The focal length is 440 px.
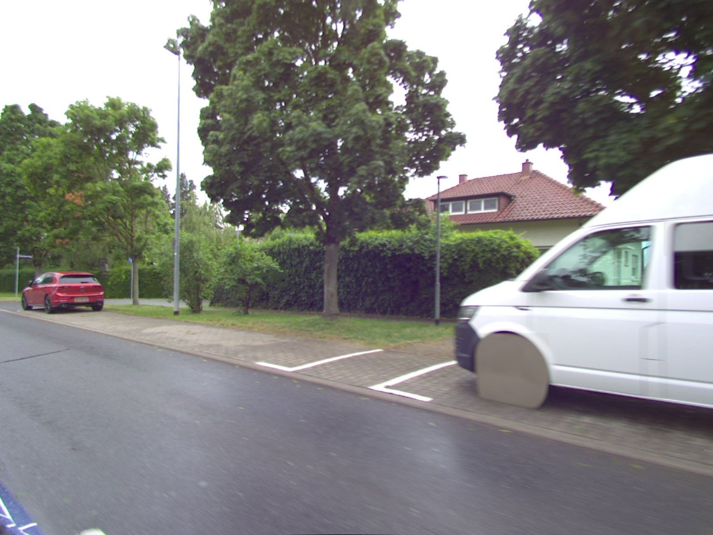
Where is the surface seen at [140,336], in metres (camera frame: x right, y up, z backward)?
(-4.77, -1.49, -9.70)

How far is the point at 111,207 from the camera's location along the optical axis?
17772mm

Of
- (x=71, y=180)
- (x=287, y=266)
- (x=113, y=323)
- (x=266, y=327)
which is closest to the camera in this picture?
(x=266, y=327)

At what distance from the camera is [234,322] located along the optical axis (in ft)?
40.7

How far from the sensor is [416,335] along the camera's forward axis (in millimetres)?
9889

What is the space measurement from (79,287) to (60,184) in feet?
16.8

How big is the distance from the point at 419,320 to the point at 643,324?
10.1m

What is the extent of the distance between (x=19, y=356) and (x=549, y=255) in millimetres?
8690

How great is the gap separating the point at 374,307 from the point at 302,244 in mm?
3880

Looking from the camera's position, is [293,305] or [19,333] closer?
[19,333]

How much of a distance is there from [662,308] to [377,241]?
11.6m

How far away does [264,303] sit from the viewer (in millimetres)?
20248

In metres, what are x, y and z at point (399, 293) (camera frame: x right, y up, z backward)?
(1.52, -0.88, -15.55)

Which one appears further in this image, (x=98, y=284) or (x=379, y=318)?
(x=98, y=284)

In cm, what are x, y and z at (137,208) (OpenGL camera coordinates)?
(-932, 242, -1864)

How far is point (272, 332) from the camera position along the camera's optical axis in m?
10.5

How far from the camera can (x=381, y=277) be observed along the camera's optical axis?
1566cm

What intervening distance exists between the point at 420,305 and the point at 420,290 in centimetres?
50

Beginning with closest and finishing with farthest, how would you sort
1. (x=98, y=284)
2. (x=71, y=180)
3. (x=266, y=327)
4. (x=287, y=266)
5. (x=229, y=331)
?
(x=229, y=331), (x=266, y=327), (x=98, y=284), (x=287, y=266), (x=71, y=180)

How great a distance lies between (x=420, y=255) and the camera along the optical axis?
1452cm

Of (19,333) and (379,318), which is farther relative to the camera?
(379,318)

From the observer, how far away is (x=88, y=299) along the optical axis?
1554 centimetres

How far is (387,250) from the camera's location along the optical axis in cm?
1521
